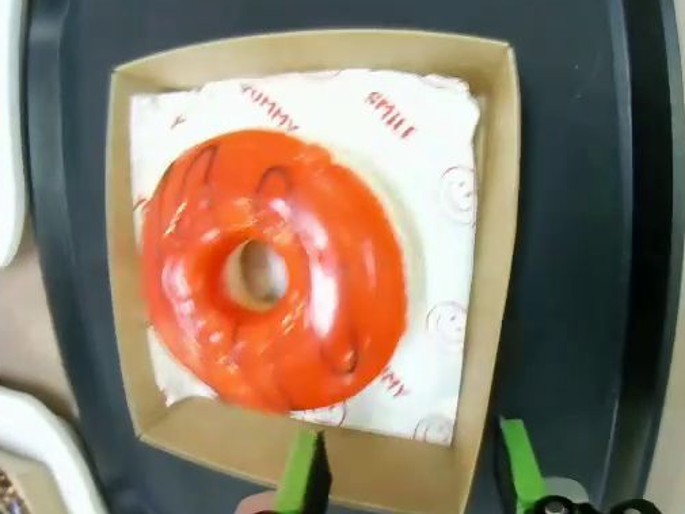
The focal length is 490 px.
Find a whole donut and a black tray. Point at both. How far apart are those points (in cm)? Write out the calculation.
Whole donut: at (273, 189), depth ≈ 13.0 cm
Black tray: at (583, 351), depth ≈ 15.8 cm
Gap in the image plane ≈ 11.1 cm
Depth gap = 15.8 - 13.0 = 2.8 cm
Straight-line distance = √(gap in the image plane² + depth gap²) = √(11.1² + 2.8²) = 11.4 cm
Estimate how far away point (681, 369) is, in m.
0.147
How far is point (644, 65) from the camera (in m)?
0.125
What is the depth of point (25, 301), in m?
0.237
